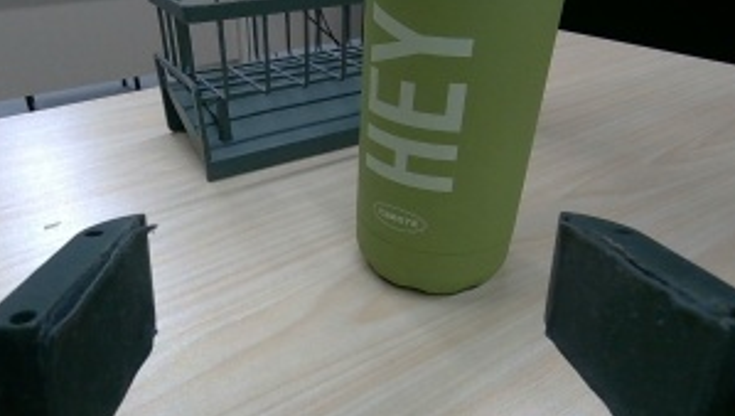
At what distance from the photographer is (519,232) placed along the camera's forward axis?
28.9cm

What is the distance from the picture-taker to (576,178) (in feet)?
1.133

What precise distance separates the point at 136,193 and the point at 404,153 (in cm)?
18.7

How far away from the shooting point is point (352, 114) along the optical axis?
1.255 ft

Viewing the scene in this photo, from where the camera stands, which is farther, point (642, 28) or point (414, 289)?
point (642, 28)

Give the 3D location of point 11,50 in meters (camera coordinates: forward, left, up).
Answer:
(1.310, 0.944, 0.418)

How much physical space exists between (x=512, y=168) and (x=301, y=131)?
17.7 cm

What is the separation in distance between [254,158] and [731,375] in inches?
11.51

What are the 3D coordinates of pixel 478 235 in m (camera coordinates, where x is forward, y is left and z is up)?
(0.224, -0.044, -0.011)

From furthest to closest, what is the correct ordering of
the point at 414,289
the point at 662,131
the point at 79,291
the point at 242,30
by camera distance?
the point at 242,30 > the point at 662,131 > the point at 414,289 > the point at 79,291

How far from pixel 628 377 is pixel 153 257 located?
0.739 feet

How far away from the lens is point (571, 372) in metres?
0.205

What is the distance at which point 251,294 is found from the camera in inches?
9.25

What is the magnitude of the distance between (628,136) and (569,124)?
0.135 feet

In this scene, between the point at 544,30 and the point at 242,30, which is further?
the point at 242,30

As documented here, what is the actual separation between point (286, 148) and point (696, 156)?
10.77 inches

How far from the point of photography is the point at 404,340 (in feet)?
0.707

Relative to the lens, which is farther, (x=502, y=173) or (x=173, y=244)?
(x=173, y=244)

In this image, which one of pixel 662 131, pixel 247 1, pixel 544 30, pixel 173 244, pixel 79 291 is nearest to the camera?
pixel 79 291

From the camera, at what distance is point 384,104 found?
0.199m

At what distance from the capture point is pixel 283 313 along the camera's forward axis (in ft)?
0.737

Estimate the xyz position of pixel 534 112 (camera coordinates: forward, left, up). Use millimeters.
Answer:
(206, -61, 36)

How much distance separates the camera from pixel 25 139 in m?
0.375
